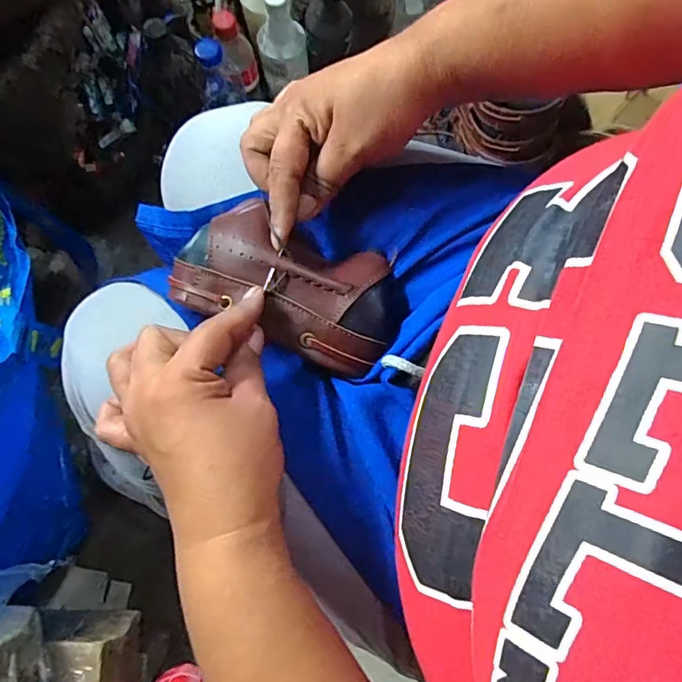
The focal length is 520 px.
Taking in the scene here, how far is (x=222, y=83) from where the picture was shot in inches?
28.23

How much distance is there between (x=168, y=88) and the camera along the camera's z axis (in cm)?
73.6

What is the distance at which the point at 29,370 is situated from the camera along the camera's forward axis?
0.449 metres

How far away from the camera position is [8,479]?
505mm

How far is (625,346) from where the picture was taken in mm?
147

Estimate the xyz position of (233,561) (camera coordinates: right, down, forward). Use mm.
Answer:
(-46, 95, 224)

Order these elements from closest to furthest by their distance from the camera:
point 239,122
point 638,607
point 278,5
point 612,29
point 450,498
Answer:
point 638,607 < point 450,498 < point 612,29 < point 239,122 < point 278,5

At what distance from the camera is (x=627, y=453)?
13.7 centimetres

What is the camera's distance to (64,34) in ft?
1.780

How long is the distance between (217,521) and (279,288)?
13.6 cm

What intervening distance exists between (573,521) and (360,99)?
0.233 m

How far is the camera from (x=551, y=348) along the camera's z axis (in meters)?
0.177

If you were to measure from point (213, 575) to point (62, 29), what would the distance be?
58.1cm

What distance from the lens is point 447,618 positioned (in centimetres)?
20.7

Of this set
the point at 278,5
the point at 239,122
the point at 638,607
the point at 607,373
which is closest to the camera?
the point at 638,607

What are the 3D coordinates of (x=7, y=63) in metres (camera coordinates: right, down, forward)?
(-0.332, -0.276, 0.517)

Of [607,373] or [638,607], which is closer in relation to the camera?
[638,607]

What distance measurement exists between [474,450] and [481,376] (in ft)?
0.099

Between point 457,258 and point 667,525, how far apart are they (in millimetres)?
224

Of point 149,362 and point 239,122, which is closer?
point 149,362

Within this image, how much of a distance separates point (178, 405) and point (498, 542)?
14.9cm

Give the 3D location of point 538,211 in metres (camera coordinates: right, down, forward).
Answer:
(0.089, -0.058, 0.233)

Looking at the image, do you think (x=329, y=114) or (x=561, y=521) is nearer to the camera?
(x=561, y=521)
